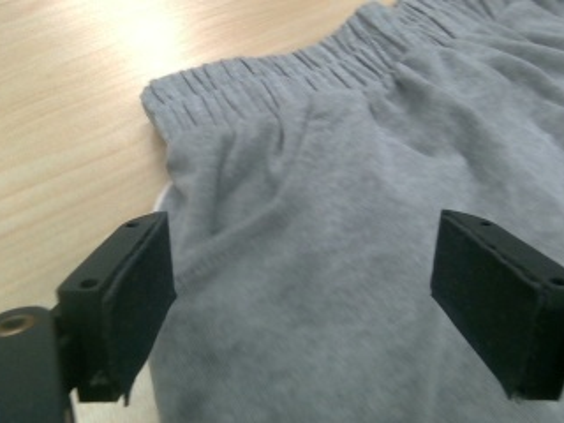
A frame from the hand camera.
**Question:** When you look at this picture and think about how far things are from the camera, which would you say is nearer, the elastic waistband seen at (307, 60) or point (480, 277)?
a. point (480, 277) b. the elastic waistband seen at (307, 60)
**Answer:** a.

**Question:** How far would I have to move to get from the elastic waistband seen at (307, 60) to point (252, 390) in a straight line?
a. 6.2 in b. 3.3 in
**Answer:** a.

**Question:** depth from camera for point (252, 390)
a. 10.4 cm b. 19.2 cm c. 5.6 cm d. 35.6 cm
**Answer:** a.

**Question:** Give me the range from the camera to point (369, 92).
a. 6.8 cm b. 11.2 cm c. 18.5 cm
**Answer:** c.

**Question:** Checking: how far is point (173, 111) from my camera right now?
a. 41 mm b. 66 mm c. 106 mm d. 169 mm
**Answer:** d.

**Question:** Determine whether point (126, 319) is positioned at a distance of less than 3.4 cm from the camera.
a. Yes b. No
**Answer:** b.

